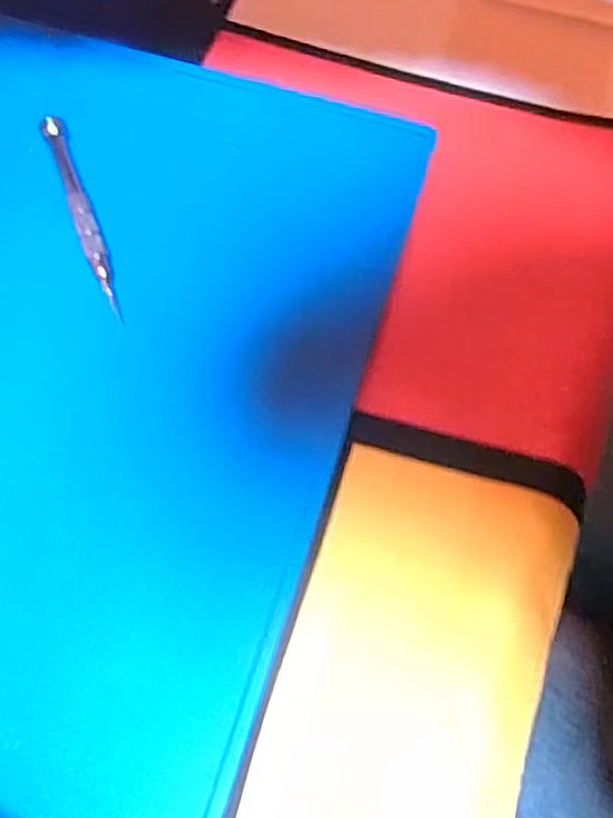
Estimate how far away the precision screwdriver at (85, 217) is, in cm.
32.3
